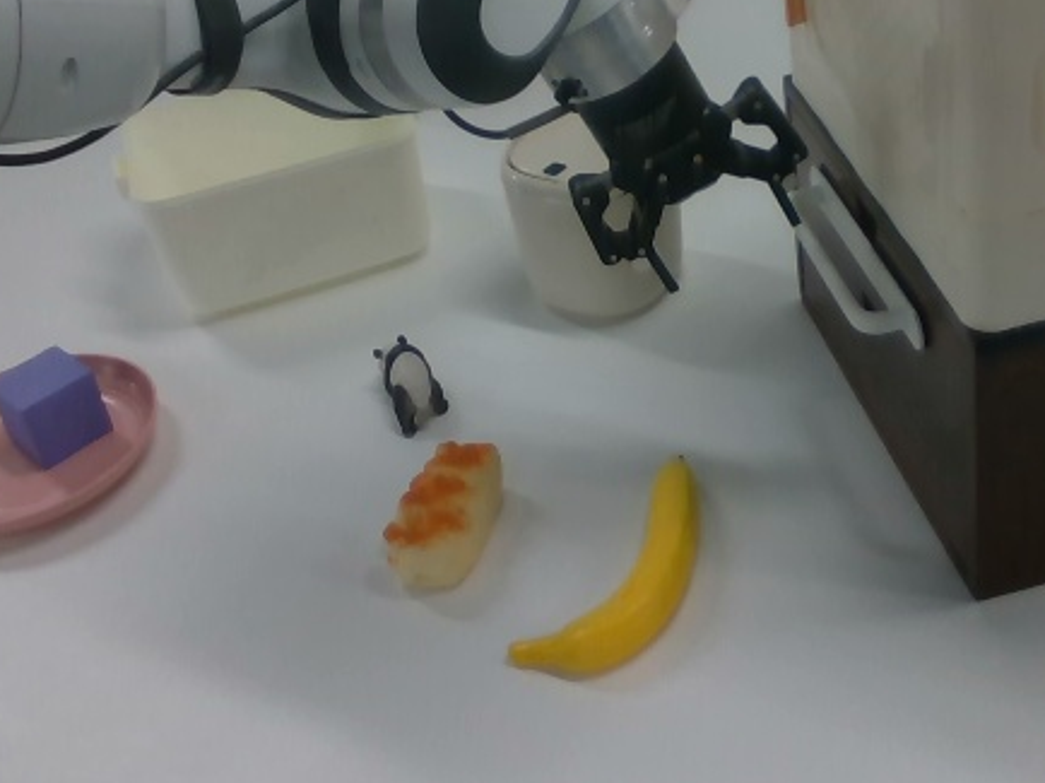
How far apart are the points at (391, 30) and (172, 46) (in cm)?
10.9
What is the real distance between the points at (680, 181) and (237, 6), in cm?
29.8
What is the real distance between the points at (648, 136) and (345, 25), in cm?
20.1
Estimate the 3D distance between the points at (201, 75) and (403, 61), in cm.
10.6
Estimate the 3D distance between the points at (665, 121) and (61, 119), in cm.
37.9
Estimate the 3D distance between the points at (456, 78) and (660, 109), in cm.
16.4
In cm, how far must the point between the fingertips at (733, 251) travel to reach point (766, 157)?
7.0
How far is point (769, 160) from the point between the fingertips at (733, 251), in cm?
7.1
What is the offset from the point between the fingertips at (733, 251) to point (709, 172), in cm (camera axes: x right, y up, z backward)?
-1.9, 5.1, 4.9
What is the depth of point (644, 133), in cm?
87.3
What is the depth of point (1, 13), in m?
0.552
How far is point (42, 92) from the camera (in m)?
0.573
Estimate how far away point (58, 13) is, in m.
0.566
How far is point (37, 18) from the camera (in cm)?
55.9
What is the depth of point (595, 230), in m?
0.932
